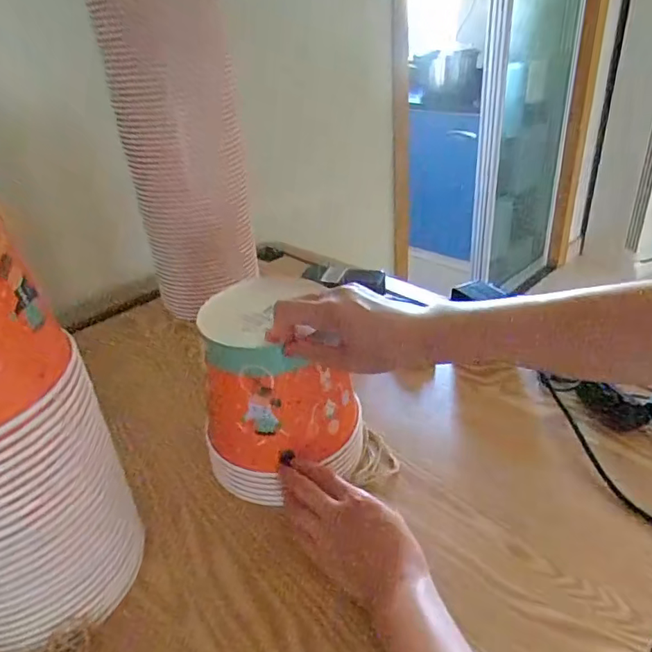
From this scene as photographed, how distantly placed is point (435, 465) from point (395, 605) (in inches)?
6.82

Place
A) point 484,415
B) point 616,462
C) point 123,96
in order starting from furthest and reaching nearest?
1. point 123,96
2. point 484,415
3. point 616,462

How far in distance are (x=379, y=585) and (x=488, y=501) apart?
15.5 cm

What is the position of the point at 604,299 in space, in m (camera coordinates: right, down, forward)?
(0.197, -0.019, 0.374)

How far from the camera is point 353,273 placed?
811 mm

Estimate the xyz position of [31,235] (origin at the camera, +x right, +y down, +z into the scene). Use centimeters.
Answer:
(-60.0, -18.4, 107.9)

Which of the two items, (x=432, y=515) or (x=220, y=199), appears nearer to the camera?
(x=432, y=515)

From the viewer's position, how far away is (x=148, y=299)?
2.863 ft

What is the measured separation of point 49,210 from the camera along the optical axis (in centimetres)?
105.2

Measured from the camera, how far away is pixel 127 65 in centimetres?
73.0

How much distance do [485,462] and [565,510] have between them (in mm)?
84

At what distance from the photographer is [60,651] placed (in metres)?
0.38

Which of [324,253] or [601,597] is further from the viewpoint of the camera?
[324,253]

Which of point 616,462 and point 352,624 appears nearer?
point 352,624

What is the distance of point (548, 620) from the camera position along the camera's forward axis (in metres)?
0.40

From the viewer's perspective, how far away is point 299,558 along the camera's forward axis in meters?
0.43

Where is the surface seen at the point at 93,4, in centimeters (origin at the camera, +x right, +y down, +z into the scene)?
(-29.2, -40.4, 66.5)

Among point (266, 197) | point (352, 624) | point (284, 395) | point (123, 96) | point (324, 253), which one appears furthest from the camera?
point (324, 253)

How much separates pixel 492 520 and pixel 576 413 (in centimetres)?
17.4

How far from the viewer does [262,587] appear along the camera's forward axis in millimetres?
429

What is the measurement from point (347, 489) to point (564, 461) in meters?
0.24

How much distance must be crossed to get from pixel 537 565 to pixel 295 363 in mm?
263

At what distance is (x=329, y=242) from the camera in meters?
1.12
